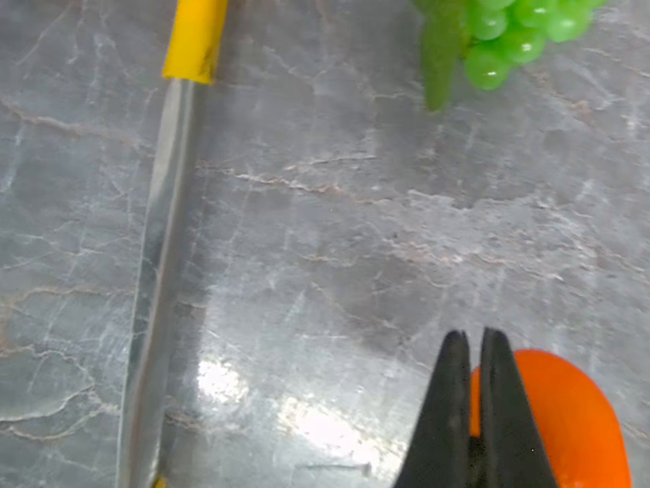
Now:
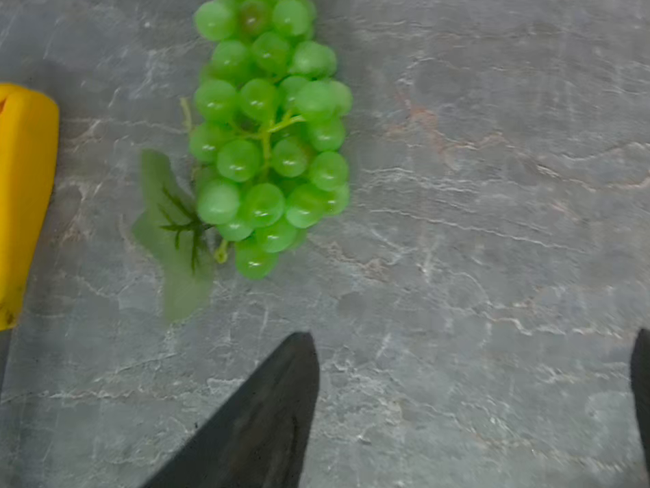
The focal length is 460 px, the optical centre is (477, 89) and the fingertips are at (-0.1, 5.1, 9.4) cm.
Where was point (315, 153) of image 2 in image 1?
out of view
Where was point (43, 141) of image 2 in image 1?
out of view
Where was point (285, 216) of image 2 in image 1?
[548, 22]
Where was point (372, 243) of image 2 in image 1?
[582, 83]
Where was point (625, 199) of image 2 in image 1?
out of view
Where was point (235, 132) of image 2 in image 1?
out of view
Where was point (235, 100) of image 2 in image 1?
out of view
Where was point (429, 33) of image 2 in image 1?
out of view
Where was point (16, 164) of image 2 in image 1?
out of view
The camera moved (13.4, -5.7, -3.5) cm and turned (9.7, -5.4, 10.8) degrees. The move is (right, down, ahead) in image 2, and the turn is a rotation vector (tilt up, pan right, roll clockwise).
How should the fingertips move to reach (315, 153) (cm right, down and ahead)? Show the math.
Same point in image 1: out of view, so can't triangulate
Depth by eye ≈ 22.7 cm
Right of the camera ≈ -8.0 cm
Down from the camera ≈ 3.0 cm
Offset = (right, down, depth) − fingertips = (-8.0, 3.0, 22.7) − (-0.1, 5.1, 9.4) = (-7.9, -2.1, 13.3) cm
Between the fingers? no
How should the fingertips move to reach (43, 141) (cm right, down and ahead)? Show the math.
Same point in image 1: out of view, so can't triangulate
Depth by eye ≈ 23.0 cm
Right of the camera ≈ -21.8 cm
Down from the camera ≈ 2.4 cm
Offset = (right, down, depth) − fingertips = (-21.8, 2.4, 23.0) − (-0.1, 5.1, 9.4) = (-21.7, -2.7, 13.6) cm
Between the fingers? no
